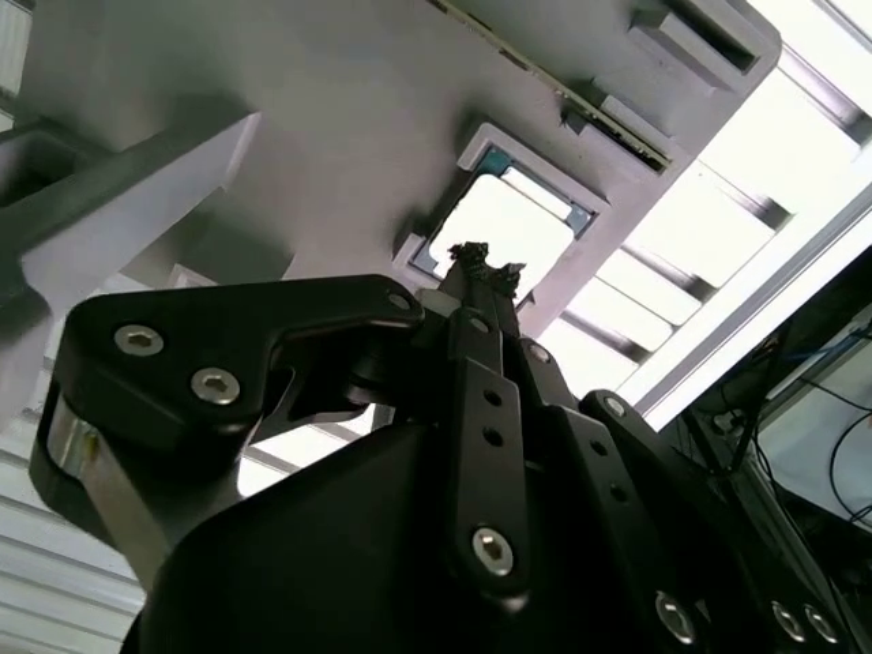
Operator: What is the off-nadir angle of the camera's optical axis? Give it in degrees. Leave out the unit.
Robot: 34
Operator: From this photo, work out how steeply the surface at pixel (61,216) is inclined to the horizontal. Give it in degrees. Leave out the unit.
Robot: 88
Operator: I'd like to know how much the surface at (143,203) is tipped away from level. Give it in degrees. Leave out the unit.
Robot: 88
